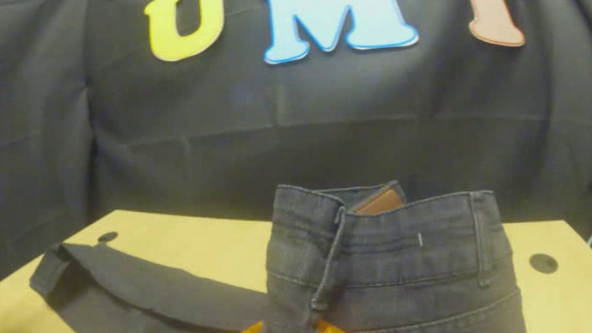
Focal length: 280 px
**Question:** Please identify which of pixel 178,60 and pixel 87,148 is nearest the camera. Answer in JSON.
**Answer:** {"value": "pixel 178,60"}

**Question:** Using depth, how far is pixel 427,34 from pixel 146,250 in inches? Answer in JSON.
**Answer:** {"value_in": 29.2}

**Question:** What's the as-the-crow-flies distance from pixel 381,110 to pixel 178,60 in inches? Answer in JSON.
**Answer:** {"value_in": 22.9}

**Question:** If I'm looking through this camera, how far away is pixel 381,110 in inches? Answer in JSON.
**Answer:** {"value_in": 20.9}

**Question:** Compute the depth of pixel 427,34 in camera coordinates. [inches] Answer in JSON.
**Answer:** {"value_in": 18.2}

**Question:** Say which is more distant from the camera: pixel 251,61 or pixel 146,250. Answer in JSON.
**Answer:** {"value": "pixel 251,61"}

**Question:** depth from camera for pixel 87,234
[inches] Answer in JSON.
**Answer:** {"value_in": 20.7}

**Question:** Work out how far pixel 251,61 is from pixel 87,234. [inches] Answer in JSON.
**Answer:** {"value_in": 25.2}

